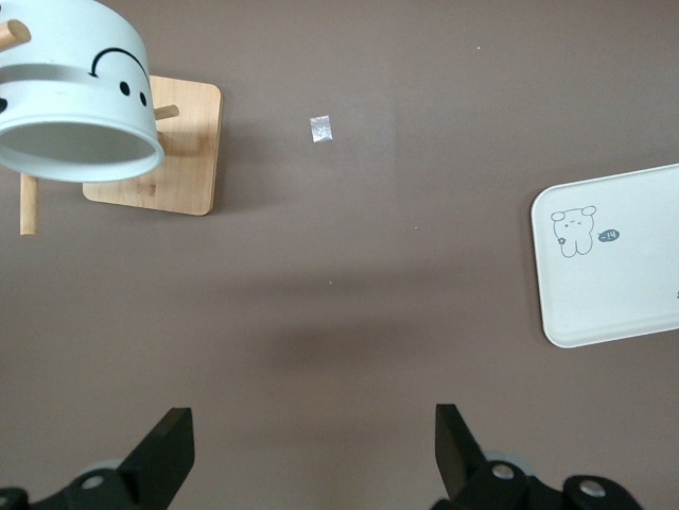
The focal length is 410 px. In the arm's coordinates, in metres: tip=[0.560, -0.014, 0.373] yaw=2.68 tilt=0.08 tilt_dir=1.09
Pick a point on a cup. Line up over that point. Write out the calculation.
Cup: pixel (74, 105)
Spot straight below the gripper: (335, 257)
Offset right in the picture ≈ -0.135 m
Offset up in the picture ≈ 0.137 m
Picture right, in the arm's axes = (cos(yaw), sin(yaw)) = (cos(2.68), sin(2.68)) = (-0.895, 0.445)
Picture up, in the arm's axes = (-sin(yaw), cos(yaw)) = (-0.445, -0.895)
Move = offset right × picture right + offset up × picture up = -0.135 × (-0.895, 0.445) + 0.137 × (-0.445, -0.895) = (0.060, -0.183) m
New position = tip + move = (0.560, -0.014) + (0.060, -0.183) = (0.620, -0.197) m
Distance to move = √(0.060² + (-0.183)²) = 0.193 m
Lined up before the move (within 0.02 m)? 0.193 ≥ 0.02, so no
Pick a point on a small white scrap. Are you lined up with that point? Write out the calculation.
Small white scrap: pixel (320, 128)
Spot straight below the gripper: (335, 257)
Offset right in the picture ≈ -0.014 m
Offset up in the picture ≈ 0.164 m
Picture right, in the arm's axes = (cos(yaw), sin(yaw)) = (cos(2.68), sin(2.68)) = (-0.895, 0.445)
Picture up, in the arm's axes = (-sin(yaw), cos(yaw)) = (-0.445, -0.895)
Move = offset right × picture right + offset up × picture up = -0.014 × (-0.895, 0.445) + 0.164 × (-0.445, -0.895) = (-0.060, -0.153) m
New position = tip + move = (0.560, -0.014) + (-0.060, -0.153) = (0.500, -0.167) m
Distance to move = √((-0.060)² + (-0.153)²) = 0.164 m
Lined up (within 0.02 m)? 0.164 ≥ 0.02, so no
